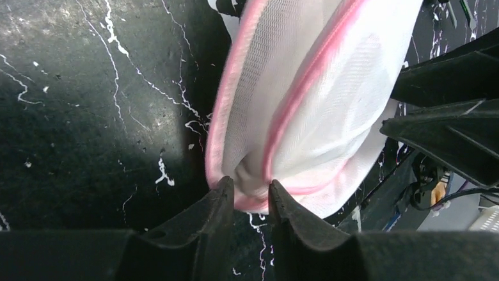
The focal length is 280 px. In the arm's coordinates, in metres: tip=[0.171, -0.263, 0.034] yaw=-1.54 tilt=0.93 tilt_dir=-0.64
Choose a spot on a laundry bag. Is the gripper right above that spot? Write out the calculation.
Laundry bag: pixel (320, 103)
Spot straight below the gripper: (245, 181)
Error right in the image ≈ 0.028 m
Error up in the image ≈ 0.043 m
Image right, in the arm's axes = (cos(yaw), sin(yaw)) = (cos(-1.54), sin(-1.54)) = (0.031, -1.000)
Image up, in the arm's axes = (-sin(yaw), cos(yaw)) = (1.000, 0.031)
Move = error right × image right + error up × image up = 0.028 × (0.031, -1.000) + 0.043 × (1.000, 0.031) = (0.044, -0.027) m
Target = tip + move = (0.171, -0.263) + (0.044, -0.027) = (0.215, -0.290) m
Distance to move = √(0.044² + (-0.027)²) = 0.052 m
Lined up (within 0.02 m)? 0.052 ≥ 0.02, so no
